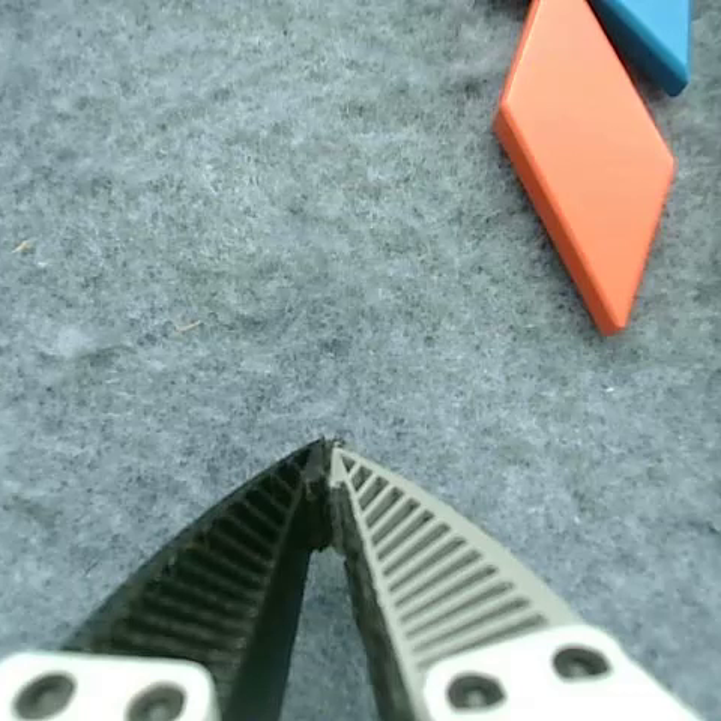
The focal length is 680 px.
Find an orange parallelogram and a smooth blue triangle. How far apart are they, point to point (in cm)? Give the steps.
Orange parallelogram: pixel (592, 158), depth ~ 12.7 cm
Smooth blue triangle: pixel (648, 30), depth ~ 12.9 cm
Difference in the image plane ~ 2.7 cm
Depth difference = 12.9 - 12.7 = 0.2 cm
Distance = sqrt(difference in the image plane**2 + depth difference**2) = sqrt(2.7**2 + 0.2**2) = 2.7 cm
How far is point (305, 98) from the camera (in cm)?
14.1
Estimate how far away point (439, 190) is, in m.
0.137
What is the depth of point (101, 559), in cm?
13.6
